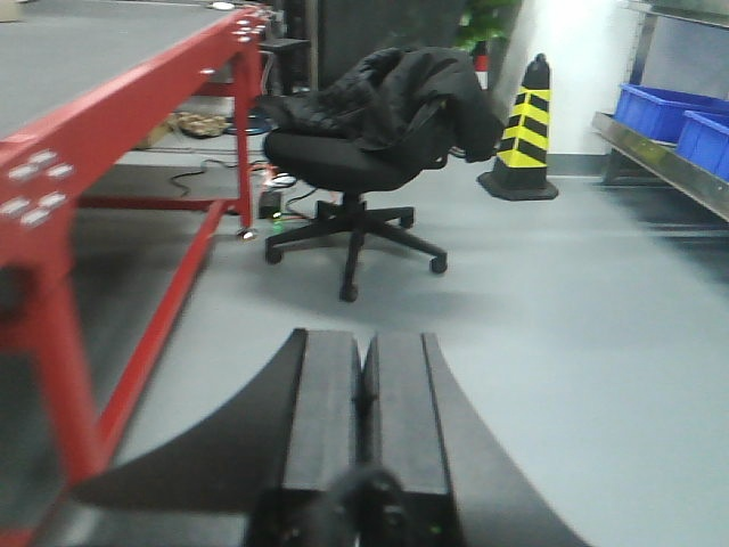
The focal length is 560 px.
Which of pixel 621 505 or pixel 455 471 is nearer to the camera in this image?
pixel 455 471

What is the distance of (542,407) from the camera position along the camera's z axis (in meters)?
1.236

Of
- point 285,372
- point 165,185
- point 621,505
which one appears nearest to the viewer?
point 285,372

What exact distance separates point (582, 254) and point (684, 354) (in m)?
0.514

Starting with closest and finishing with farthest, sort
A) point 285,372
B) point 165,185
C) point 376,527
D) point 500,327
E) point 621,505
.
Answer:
point 376,527 → point 285,372 → point 621,505 → point 500,327 → point 165,185

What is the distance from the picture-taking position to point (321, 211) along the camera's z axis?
184.0 cm

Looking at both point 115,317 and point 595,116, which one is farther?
point 595,116

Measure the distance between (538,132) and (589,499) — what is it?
158.2 cm

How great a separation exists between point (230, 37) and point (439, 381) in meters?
1.383

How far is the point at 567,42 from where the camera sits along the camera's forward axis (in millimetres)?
2409

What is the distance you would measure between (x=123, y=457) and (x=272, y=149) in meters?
0.775

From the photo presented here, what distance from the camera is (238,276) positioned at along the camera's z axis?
5.362 ft

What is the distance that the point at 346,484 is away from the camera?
0.081 meters

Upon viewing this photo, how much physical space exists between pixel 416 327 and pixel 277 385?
1386mm

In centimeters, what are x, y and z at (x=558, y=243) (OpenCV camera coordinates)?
(70.5, -1.7, 191.5)

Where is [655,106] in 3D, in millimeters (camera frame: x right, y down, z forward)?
(1075, -501, 2000)

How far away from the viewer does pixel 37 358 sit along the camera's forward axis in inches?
28.48

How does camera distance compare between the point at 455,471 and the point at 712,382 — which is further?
the point at 712,382

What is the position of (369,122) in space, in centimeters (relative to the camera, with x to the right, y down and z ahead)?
(4.8, -32.8, 146.6)

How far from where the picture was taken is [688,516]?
103.8 cm

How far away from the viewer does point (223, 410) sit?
96 mm

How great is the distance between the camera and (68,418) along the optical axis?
801 millimetres

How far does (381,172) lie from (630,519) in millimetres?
842
